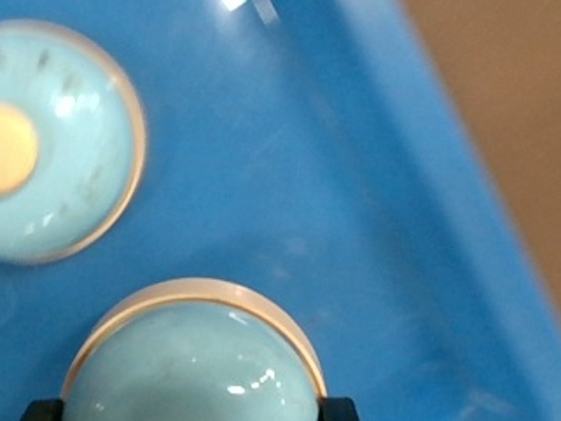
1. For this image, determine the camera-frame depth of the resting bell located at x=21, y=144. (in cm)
about 15.2 cm
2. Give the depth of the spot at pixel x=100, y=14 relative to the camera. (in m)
about 0.191 m
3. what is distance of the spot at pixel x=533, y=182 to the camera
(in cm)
about 21.7 cm
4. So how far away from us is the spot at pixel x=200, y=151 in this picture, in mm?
about 200 mm
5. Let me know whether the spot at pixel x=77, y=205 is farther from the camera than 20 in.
nope
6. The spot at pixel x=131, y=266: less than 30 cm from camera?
yep
